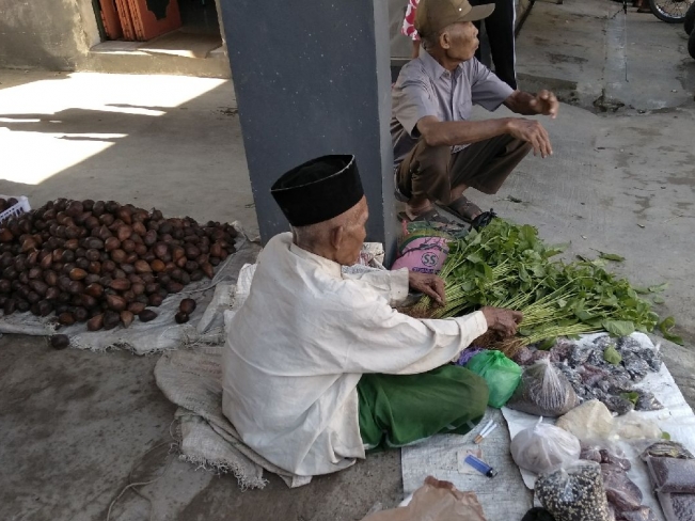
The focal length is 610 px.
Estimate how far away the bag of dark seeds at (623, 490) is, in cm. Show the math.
Endpoints: (611, 464), (622, 511)
Real span ≈ 17.6 cm
Span in the image = sqrt((622 - 611)^2 + (511 - 464)^2) = 48 px
Distance = focal length * real span / span in the image = 610 * 17.6 / 48 = 223.7 cm
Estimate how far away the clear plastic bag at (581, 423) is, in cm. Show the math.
Endpoints: (556, 422), (614, 422)
Real span ≈ 24.4 cm
Span in the image = 614 - 556 = 58 px
Distance = focal length * real span / span in the image = 610 * 24.4 / 58 = 256.6 cm
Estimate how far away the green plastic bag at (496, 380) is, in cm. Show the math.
Endpoints: (468, 360), (512, 394)
Real span ≈ 24.8 cm
Span in the image = sqrt((512 - 468)^2 + (394 - 360)^2) = 56 px
Distance = focal length * real span / span in the image = 610 * 24.8 / 56 = 270.1 cm
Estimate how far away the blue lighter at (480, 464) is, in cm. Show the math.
Endpoints: (465, 456), (495, 476)
Real span ≈ 14.3 cm
Span in the image = sqrt((495 - 465)^2 + (476 - 456)^2) = 36 px
Distance = focal length * real span / span in the image = 610 * 14.3 / 36 = 242.3 cm
